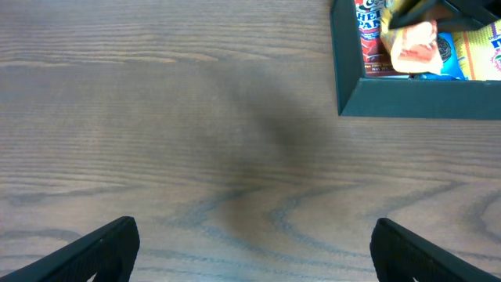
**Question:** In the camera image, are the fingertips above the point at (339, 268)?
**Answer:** yes

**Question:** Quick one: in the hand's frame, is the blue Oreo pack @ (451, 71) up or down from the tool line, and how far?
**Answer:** up by 2.3 cm

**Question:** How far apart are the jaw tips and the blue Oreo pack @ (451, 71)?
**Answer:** 28.2 cm

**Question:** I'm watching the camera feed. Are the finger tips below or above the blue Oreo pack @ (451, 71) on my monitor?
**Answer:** below

